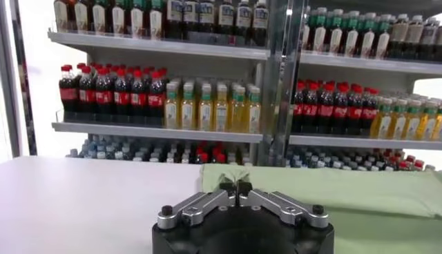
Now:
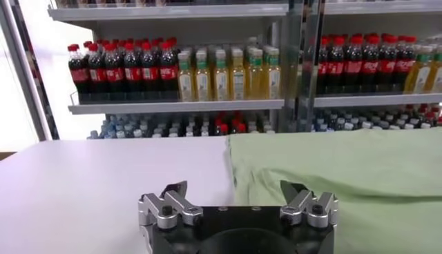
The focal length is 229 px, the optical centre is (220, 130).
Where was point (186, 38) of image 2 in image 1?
[176, 70]
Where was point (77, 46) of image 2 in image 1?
[70, 67]
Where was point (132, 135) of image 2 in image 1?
[113, 157]
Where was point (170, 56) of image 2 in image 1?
[159, 85]
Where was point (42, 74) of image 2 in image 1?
[30, 90]
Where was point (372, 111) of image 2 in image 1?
[344, 152]
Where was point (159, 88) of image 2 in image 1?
[145, 114]
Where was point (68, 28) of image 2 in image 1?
[64, 50]
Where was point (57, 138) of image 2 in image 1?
[35, 154]
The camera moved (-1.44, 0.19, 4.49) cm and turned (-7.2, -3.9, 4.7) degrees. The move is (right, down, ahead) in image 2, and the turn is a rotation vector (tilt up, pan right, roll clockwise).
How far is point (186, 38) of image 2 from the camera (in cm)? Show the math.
Match in image 1: (176, 70)
Lens distortion: small
Without the rotation = (176, 70) rotated by (7.2, 3.9, -4.7) degrees = (184, 42)
Shift in y = 42 − 38 = 4 px, too small to triangulate
Depth by eye ≈ 115.7 cm
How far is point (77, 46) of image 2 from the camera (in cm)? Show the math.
Match in image 1: (70, 67)
Lens distortion: small
Without the rotation = (70, 67) rotated by (7.2, 3.9, -4.7) degrees = (80, 50)
Shift in y = 50 − 46 = 4 px, too small to triangulate
Depth by eye ≈ 90.7 cm
